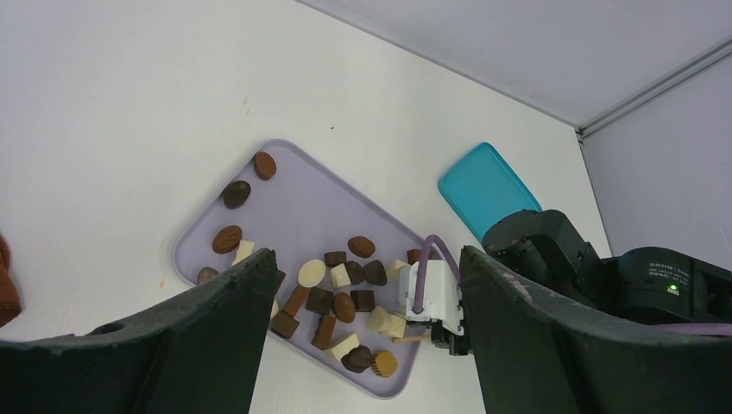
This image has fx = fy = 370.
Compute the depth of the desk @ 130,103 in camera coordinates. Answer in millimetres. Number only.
422
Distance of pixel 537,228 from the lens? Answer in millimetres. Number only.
297
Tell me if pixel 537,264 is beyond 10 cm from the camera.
Yes
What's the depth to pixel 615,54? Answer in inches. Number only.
30.1
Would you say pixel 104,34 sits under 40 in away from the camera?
Yes
